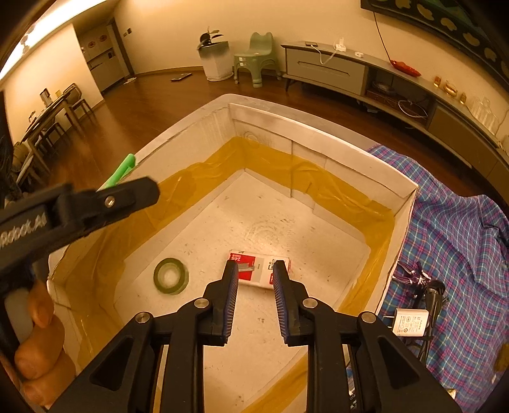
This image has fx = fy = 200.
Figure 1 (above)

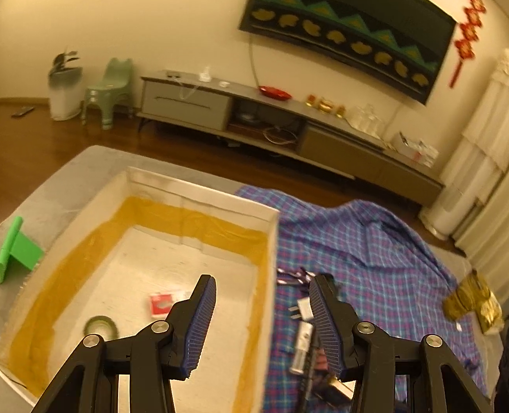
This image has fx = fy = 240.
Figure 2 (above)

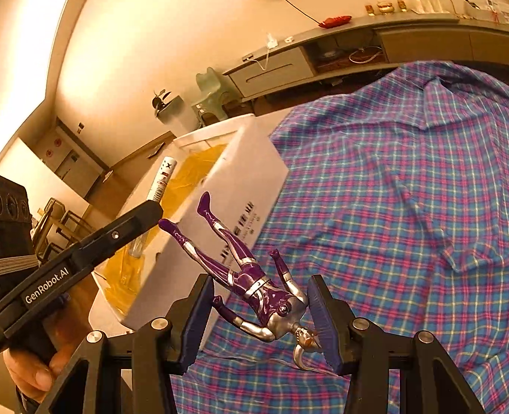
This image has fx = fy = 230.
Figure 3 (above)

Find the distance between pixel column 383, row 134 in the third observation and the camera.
Somewhere near 316 millimeters.
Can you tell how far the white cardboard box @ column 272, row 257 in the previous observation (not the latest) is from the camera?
About 254 millimeters.
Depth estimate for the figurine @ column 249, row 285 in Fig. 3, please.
I'd estimate 111 millimeters.
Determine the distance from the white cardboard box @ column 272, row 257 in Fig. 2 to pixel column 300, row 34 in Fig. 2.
My estimate is 1563 millimeters.
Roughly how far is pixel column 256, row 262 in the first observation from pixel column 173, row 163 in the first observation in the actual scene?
Straight line: 144 millimeters.
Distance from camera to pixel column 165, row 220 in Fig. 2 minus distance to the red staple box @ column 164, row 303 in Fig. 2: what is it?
Pixel column 165, row 220 in Fig. 2 is farther by 73 millimeters.
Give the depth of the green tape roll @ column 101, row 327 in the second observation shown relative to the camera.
Roughly 228 millimeters.
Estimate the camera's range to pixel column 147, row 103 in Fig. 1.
It's 1777 millimeters away.
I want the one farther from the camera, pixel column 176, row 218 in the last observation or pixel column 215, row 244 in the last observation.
Probably pixel column 176, row 218 in the last observation.
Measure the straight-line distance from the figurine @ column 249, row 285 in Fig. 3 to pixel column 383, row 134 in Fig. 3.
About 333 millimeters, straight-line.
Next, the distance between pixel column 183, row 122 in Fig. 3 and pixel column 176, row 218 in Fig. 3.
It's about 2081 millimeters.
